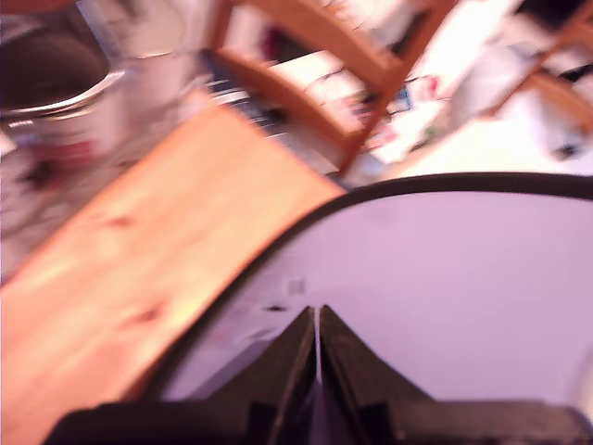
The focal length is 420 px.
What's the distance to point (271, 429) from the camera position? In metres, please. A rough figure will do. about 0.07 m
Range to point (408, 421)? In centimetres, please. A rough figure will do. about 5 cm
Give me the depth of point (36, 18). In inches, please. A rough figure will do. about 15 in
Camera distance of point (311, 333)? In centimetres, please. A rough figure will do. about 11 cm
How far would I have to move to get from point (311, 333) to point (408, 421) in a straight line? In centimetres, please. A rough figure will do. about 6 cm
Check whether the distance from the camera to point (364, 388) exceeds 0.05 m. yep
